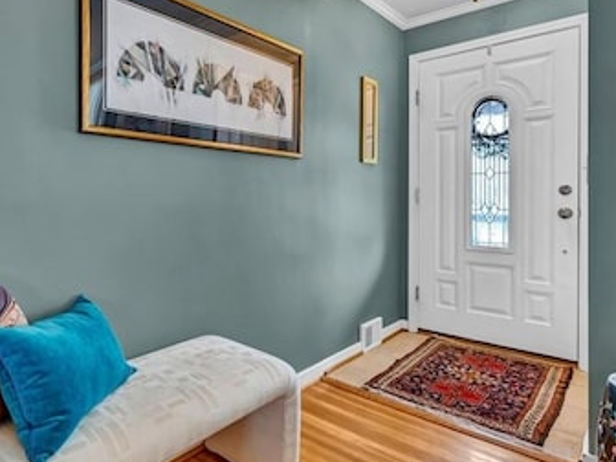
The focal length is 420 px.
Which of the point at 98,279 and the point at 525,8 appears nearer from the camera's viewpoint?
the point at 98,279

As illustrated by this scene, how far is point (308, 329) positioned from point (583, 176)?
210 cm

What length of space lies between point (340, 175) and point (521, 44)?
1634 millimetres

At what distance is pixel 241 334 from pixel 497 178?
2359mm

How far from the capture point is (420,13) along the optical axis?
3523 mm

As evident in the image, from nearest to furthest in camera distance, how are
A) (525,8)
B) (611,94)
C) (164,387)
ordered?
1. (164,387)
2. (611,94)
3. (525,8)

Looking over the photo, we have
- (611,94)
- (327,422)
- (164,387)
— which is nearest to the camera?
(164,387)

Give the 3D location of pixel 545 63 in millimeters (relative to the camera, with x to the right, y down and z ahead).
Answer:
(1586, -1201, 3228)

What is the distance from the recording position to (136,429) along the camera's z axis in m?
1.17

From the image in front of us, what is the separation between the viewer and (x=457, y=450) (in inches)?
86.3

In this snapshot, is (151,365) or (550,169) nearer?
(151,365)

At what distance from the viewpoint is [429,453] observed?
6.99 feet

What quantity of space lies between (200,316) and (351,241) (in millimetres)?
1443

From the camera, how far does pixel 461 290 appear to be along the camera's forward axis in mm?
3673

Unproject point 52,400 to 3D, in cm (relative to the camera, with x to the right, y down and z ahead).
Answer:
(-69, 45, 104)

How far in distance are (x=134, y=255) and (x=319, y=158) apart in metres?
1.48

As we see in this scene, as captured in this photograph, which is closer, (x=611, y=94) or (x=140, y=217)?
(x=140, y=217)

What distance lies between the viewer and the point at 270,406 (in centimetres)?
169

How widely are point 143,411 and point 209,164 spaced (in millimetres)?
1126

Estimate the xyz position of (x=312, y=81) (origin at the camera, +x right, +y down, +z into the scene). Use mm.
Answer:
(-1, -964, 2634)

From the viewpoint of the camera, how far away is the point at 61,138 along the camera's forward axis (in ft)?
4.36

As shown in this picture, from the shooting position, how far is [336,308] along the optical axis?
9.76 feet

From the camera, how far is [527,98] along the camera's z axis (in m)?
3.31
